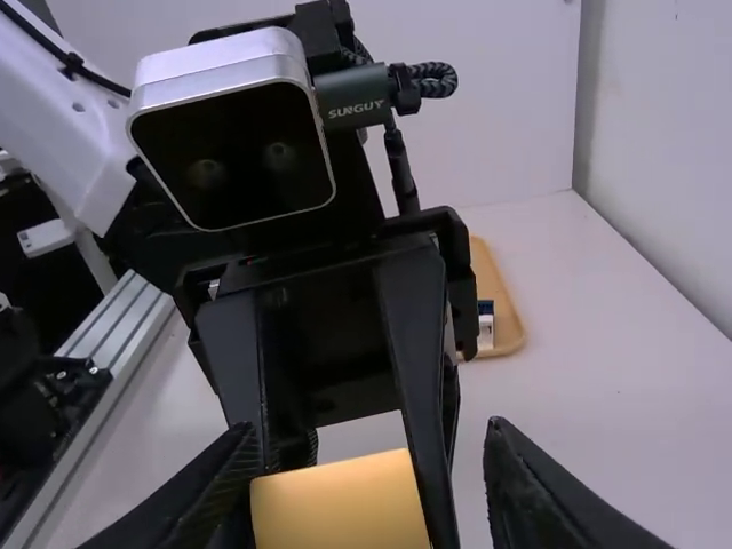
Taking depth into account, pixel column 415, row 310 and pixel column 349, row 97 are 6 cm apart.
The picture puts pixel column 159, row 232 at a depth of 22 cm.
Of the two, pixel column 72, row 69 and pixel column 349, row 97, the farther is pixel column 72, row 69.
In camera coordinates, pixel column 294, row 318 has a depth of 14 cm.
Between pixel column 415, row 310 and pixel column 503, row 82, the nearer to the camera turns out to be pixel column 415, row 310.
